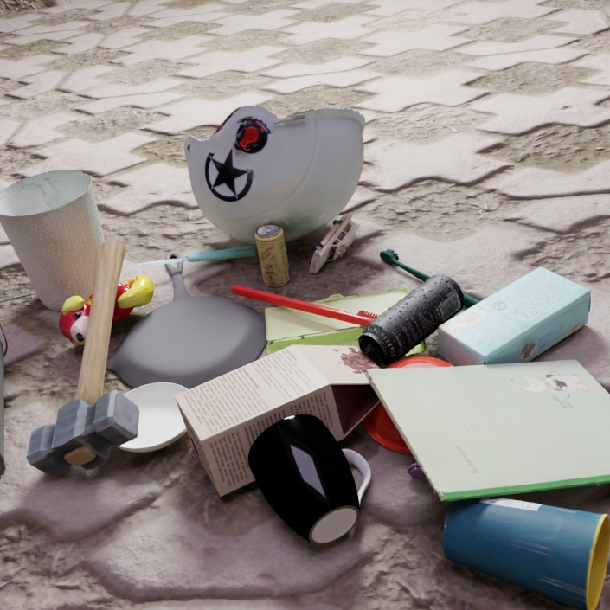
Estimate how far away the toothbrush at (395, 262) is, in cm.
103.7
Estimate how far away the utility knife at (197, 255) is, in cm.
114.7
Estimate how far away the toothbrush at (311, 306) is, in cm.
98.6
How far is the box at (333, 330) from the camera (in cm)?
95.7
